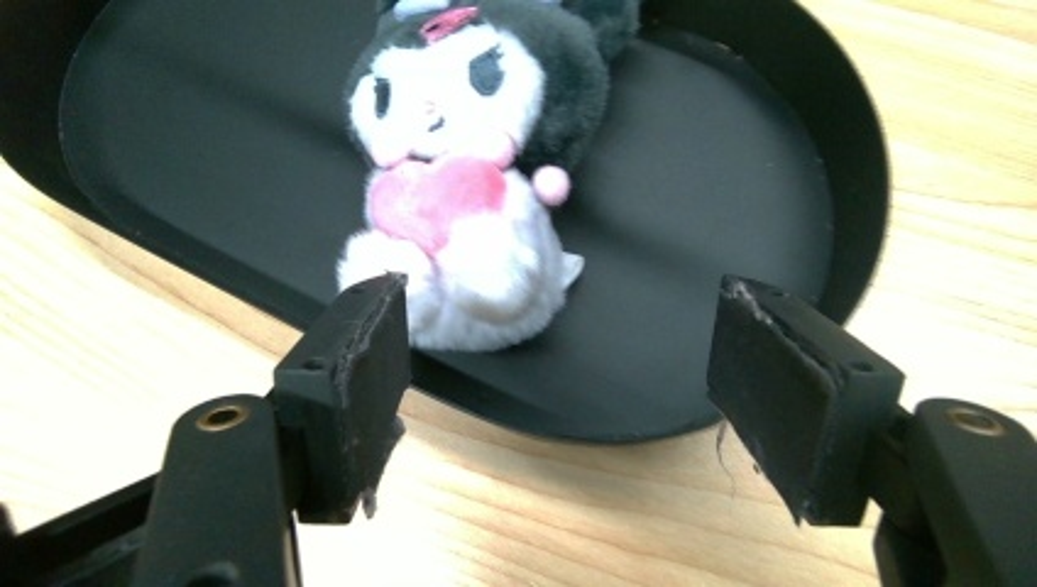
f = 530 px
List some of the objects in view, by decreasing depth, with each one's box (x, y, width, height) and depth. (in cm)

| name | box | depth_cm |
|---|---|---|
| black tray | [0, 0, 888, 443] | 17.4 |
| plush toy | [338, 0, 300, 352] | 13.2 |

